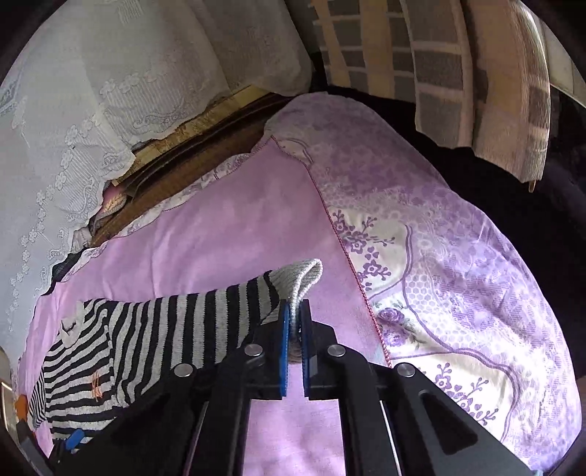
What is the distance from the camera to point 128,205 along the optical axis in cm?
45.2

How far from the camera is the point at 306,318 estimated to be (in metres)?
0.102

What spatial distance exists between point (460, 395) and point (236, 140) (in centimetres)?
53.3

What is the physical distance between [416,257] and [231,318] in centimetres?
16.3

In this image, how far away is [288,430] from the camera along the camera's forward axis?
12.6 centimetres

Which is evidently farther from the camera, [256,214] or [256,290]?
[256,214]

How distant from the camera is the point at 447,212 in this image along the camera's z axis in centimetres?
17.1

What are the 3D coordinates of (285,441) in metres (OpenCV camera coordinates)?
(-0.006, 0.142, 0.121)

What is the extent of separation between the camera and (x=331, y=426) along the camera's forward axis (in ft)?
0.394

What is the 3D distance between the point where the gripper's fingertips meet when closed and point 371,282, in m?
0.071

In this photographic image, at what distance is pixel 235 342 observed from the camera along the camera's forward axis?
0.172m

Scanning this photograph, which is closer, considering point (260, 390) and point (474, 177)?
point (260, 390)

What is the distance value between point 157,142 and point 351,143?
0.396 metres

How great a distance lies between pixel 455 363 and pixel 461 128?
0.170 meters

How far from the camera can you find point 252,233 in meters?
0.238

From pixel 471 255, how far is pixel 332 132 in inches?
8.37

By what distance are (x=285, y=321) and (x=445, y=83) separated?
0.186 m

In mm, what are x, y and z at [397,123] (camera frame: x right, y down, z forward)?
(125, -152, 221)

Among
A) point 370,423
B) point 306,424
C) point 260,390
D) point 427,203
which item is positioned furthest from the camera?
point 427,203

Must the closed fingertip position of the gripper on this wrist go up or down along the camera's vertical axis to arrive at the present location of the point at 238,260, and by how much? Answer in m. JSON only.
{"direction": "up", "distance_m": 0.025}

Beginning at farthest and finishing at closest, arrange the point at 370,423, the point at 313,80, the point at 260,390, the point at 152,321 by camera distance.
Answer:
the point at 313,80
the point at 152,321
the point at 260,390
the point at 370,423

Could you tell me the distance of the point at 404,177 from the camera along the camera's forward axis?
0.195m

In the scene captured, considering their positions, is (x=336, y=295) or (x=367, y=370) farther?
(x=336, y=295)

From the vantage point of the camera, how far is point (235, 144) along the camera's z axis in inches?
17.26

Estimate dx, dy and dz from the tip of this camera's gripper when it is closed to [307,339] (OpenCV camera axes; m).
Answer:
(0.004, 0.000, -0.044)

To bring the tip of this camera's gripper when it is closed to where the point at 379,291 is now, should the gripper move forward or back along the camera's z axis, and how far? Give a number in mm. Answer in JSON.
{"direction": "forward", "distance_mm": 33}

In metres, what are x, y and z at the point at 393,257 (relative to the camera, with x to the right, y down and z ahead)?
(0.080, 0.006, 0.170)
